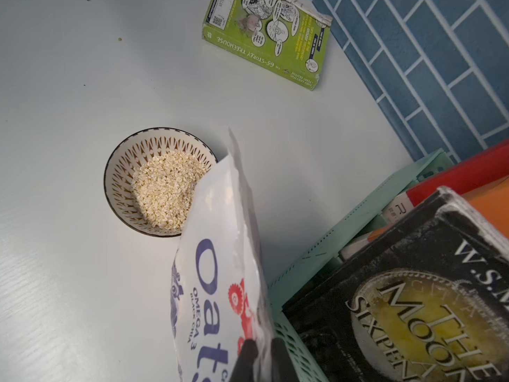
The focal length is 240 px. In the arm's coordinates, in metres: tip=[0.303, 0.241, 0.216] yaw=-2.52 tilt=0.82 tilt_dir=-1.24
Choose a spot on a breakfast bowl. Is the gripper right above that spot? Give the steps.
Breakfast bowl: at (150, 143)
Where the gripper would land: (259, 348)
Error right in the image ~ -0.082 m
Error up in the image ~ 0.172 m
Image right, in the arm's axes = (cos(yaw), sin(yaw)) = (cos(-2.52), sin(-2.52)) = (-0.813, -0.582)
Image up, in the arm's axes = (-sin(yaw), cos(yaw)) = (0.582, -0.813)
Move = error right * image right + error up * image up = -0.082 * (-0.813, -0.582) + 0.172 * (0.582, -0.813) = (0.167, -0.092) m
Goal = tip + move = (0.303, 0.241) + (0.167, -0.092) = (0.470, 0.149) m
Length of the move = sqrt(0.167**2 + (-0.092)**2) = 0.191 m
Lined up (within 0.02 m)? 0.191 >= 0.02, so no
